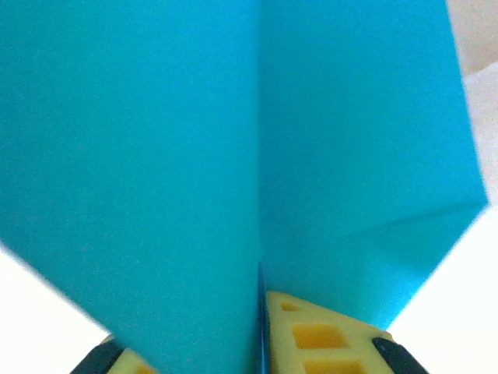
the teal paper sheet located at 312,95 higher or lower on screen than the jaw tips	Higher
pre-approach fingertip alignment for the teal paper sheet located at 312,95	Right 0.6 in / up 2.4 in
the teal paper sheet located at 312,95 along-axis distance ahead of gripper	0.3 in
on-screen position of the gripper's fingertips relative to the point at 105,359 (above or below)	Above
